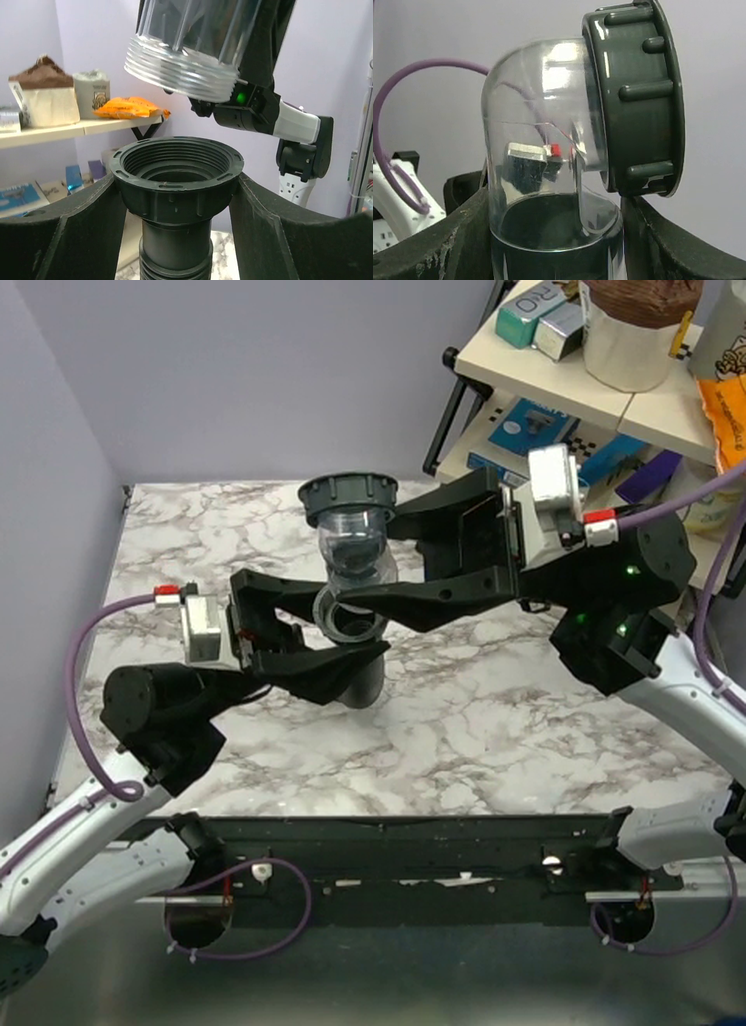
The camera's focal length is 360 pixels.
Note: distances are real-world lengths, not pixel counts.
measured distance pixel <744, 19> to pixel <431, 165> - 64.7 cm.
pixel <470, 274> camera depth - 10.4 cm.
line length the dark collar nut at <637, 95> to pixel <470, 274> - 7.0 cm.
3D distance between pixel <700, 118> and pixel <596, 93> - 61.4 cm.
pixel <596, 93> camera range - 10.4 cm.
